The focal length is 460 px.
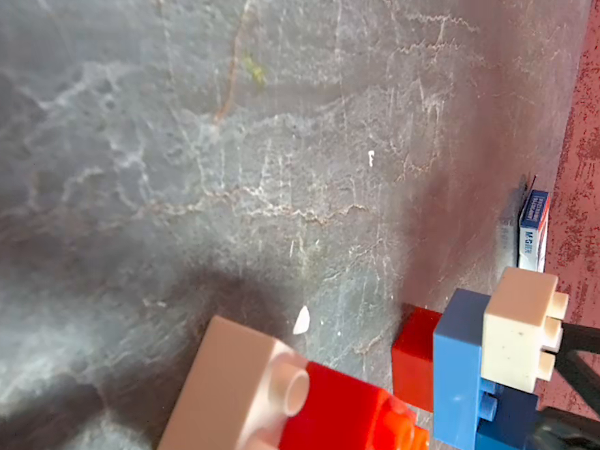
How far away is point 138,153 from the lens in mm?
82

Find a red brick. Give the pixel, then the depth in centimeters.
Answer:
(416, 367), 21.1 centimeters

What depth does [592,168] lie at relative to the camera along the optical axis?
2.280 ft

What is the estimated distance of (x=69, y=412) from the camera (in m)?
0.08

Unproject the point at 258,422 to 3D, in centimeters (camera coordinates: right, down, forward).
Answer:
(-0.9, 3.8, 9.3)

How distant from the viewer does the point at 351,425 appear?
97mm

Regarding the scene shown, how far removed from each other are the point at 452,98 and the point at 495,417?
14.0cm

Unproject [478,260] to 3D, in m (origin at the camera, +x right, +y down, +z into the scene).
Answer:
(0.124, 0.025, 0.334)

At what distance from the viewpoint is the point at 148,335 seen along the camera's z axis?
90mm

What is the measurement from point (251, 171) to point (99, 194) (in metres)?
0.04

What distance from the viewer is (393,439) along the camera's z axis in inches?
3.96

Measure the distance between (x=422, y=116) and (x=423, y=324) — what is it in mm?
91

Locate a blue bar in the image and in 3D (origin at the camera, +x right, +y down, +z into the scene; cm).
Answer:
(455, 402), at (6.8, 7.4, 20.5)

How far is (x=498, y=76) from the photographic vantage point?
294 mm

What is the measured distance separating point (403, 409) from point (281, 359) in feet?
0.10

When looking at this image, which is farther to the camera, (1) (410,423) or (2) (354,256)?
(2) (354,256)

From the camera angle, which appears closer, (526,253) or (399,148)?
(399,148)

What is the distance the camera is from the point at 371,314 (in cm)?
18.7

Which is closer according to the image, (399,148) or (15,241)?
(15,241)
